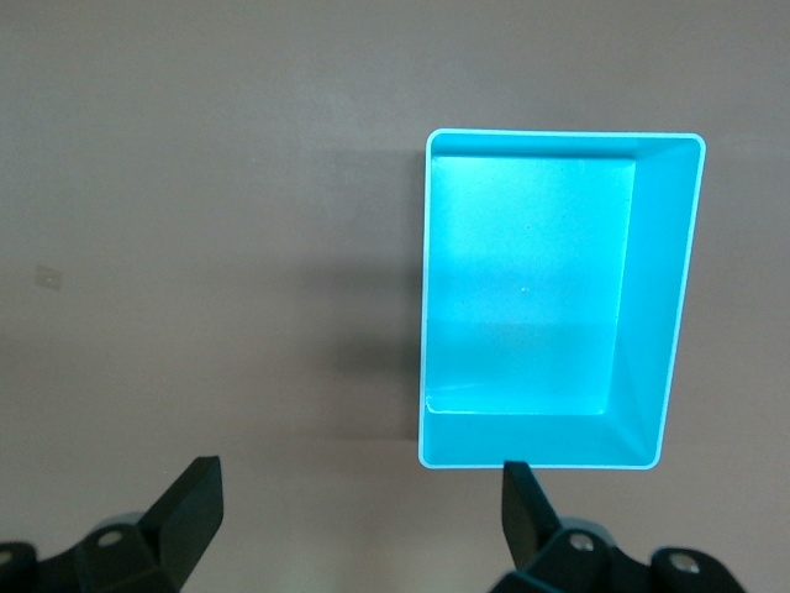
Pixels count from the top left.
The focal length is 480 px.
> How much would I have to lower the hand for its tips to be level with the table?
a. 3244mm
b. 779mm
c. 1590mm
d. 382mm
d
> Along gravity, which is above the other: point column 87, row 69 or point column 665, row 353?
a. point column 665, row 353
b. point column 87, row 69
a
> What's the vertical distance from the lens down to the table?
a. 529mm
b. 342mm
a
